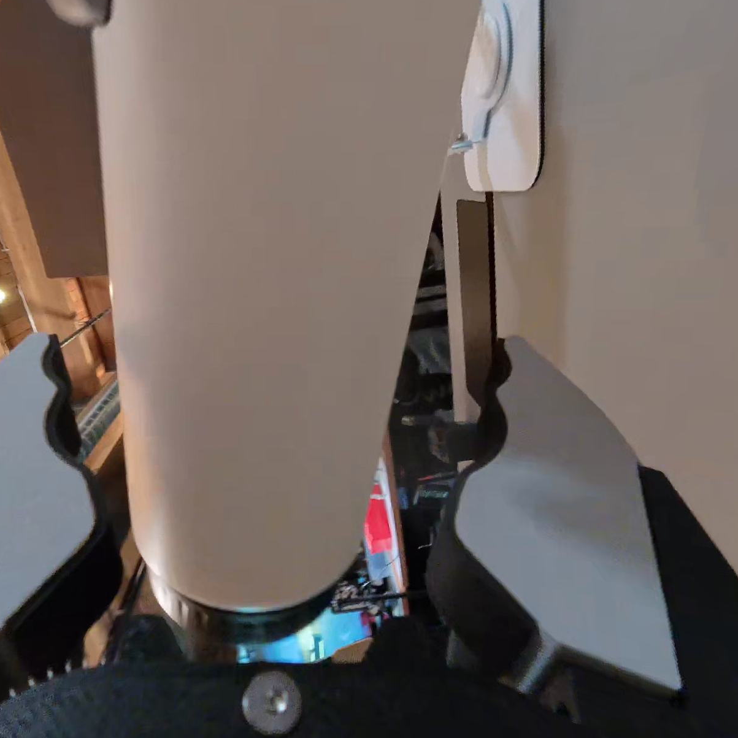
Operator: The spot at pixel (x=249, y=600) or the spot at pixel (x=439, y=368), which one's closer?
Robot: The spot at pixel (x=249, y=600)
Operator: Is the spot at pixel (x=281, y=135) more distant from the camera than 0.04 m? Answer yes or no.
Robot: Yes
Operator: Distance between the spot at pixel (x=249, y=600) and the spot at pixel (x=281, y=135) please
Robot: Approx. 0.108 m
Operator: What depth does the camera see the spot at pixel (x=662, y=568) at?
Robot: Approx. 0.075 m
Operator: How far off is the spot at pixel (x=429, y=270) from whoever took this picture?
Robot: Approx. 2.260 m
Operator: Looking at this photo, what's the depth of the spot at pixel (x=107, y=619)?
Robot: Approx. 4.048 m
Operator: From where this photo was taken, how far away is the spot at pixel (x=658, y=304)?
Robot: Approx. 0.316 m
